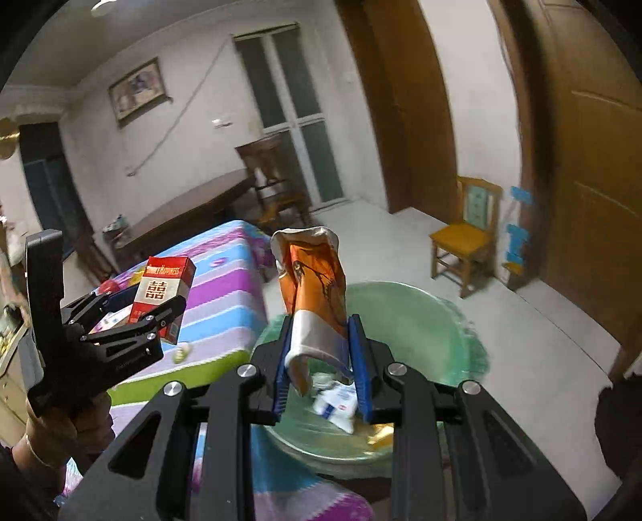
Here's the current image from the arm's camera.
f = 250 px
- farther from lens, pixel (407, 107) or pixel (288, 266): pixel (407, 107)
- farther from lens, pixel (225, 201) or pixel (436, 183): pixel (436, 183)
- farther from lens, pixel (366, 63) or pixel (341, 440): pixel (366, 63)
- dist pixel (225, 201) to pixel (366, 63) (metres): 1.50
- sensor-to-pixel (194, 228) distance (metres): 1.16
